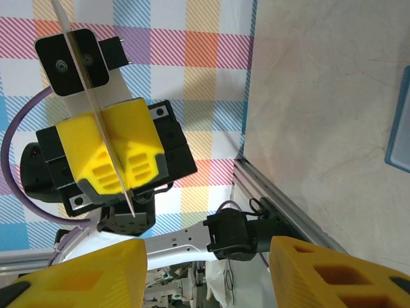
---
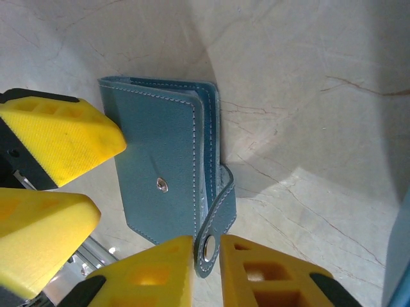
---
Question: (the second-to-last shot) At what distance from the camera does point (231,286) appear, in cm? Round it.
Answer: 86

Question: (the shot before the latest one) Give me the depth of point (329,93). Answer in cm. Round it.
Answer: 39

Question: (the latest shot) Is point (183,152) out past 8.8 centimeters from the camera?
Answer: yes

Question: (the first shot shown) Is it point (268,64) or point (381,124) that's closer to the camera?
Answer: point (381,124)

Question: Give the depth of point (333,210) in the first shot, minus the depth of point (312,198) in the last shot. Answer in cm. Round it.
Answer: 28

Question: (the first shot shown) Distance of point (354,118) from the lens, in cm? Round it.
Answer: 34

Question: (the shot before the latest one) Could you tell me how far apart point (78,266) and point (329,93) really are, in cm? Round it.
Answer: 40

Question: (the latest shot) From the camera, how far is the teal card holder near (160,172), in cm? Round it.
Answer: 13

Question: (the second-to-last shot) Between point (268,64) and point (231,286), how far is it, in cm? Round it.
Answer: 68

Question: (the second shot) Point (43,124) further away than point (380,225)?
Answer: yes

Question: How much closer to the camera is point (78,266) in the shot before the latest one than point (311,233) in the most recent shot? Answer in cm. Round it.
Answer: 4

